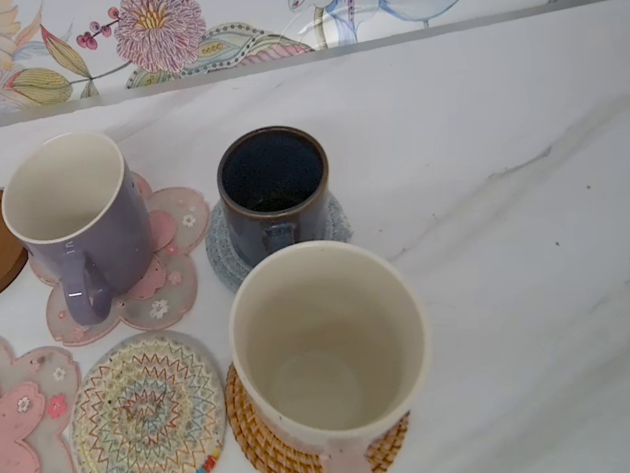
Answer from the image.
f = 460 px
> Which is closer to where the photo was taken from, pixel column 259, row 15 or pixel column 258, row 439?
pixel column 258, row 439
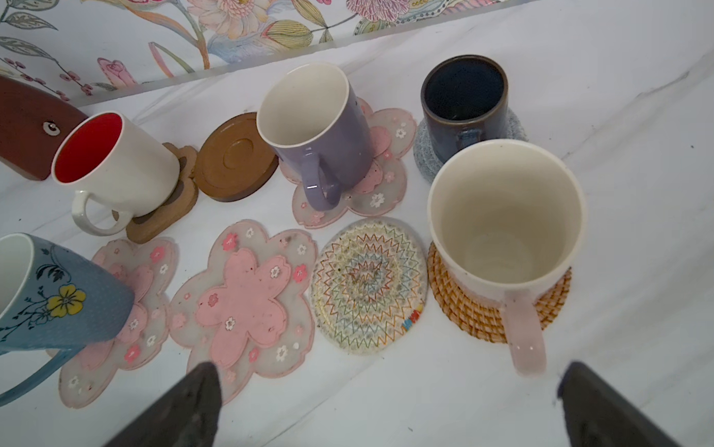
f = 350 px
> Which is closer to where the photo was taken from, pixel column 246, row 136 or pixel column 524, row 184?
pixel column 524, row 184
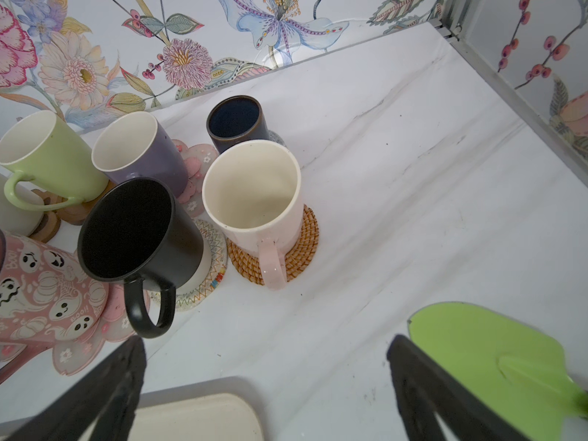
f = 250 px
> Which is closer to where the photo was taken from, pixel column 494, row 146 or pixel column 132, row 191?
pixel column 132, row 191
